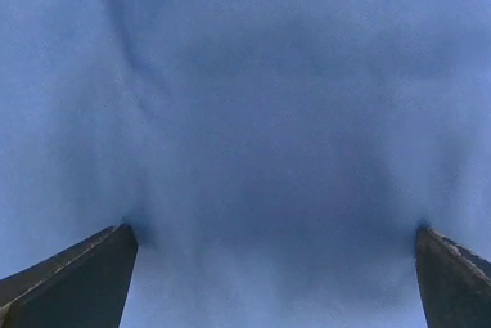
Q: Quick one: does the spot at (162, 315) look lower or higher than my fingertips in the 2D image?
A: Lower
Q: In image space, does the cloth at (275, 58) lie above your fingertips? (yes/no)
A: Yes
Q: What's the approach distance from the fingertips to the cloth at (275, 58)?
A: Roughly 32 mm
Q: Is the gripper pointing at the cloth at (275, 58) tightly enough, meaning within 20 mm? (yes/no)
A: No
